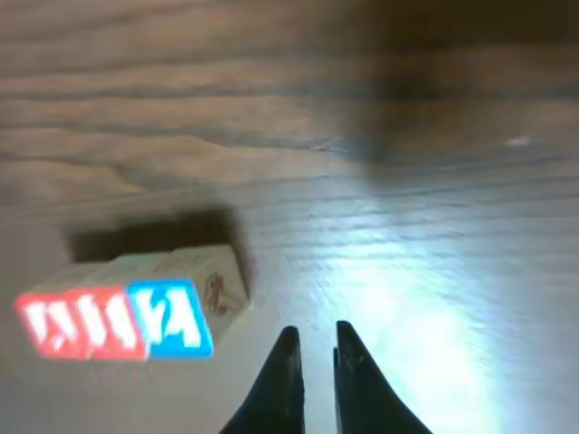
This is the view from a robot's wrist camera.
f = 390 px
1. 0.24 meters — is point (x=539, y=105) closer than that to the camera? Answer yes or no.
Yes
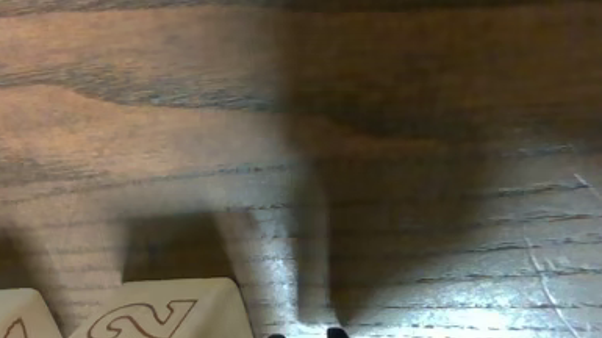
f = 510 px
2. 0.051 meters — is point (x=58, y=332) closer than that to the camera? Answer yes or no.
No
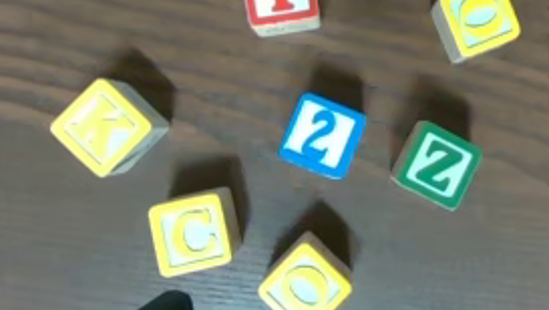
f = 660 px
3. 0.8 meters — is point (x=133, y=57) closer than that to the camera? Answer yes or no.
Yes
